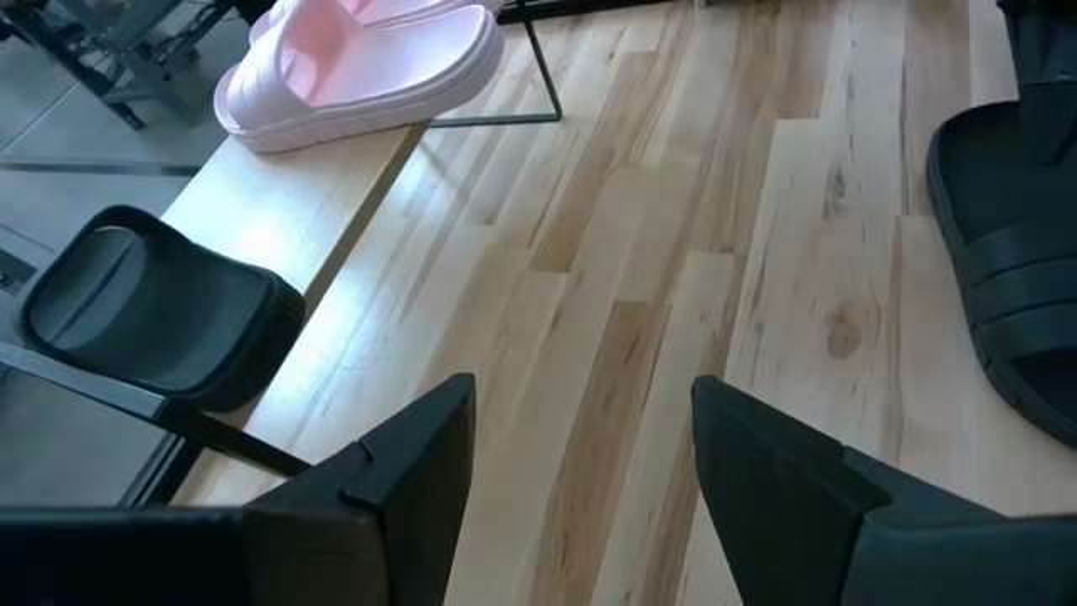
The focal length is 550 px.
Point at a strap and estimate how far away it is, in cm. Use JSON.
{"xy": [1037, 285], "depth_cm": 26.8}
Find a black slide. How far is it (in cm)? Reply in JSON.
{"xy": [1003, 154], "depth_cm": 33.1}
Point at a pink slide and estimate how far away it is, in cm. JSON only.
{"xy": [334, 78], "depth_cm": 37.5}
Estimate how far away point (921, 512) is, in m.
0.058
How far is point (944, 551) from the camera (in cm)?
4.6
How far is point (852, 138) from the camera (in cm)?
41.8
